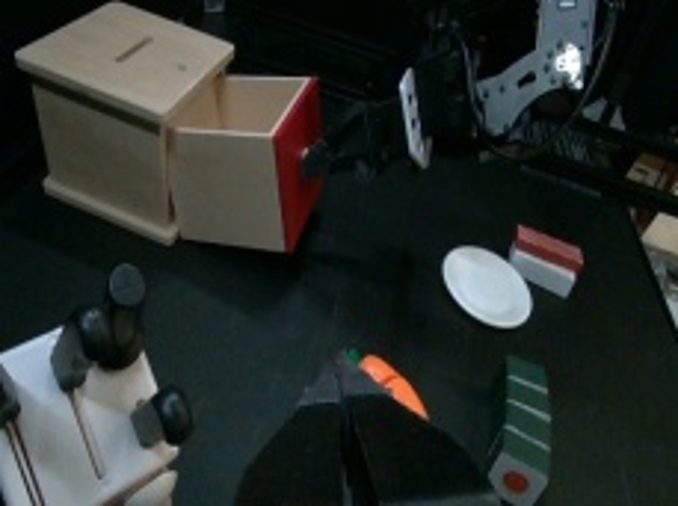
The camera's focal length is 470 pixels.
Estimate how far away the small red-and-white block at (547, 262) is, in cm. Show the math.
Real size ≈ 6.9 cm
Edges: (509, 246), (574, 274)
Size in the image = √((574 − 509)² + (274 − 246)²) = 71 px
Depth = focal length × real size / size in the image = 470 × 6.9 / 71 = 45.7 cm
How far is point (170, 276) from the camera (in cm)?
40.7
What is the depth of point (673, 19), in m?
0.693
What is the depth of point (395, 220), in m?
0.511
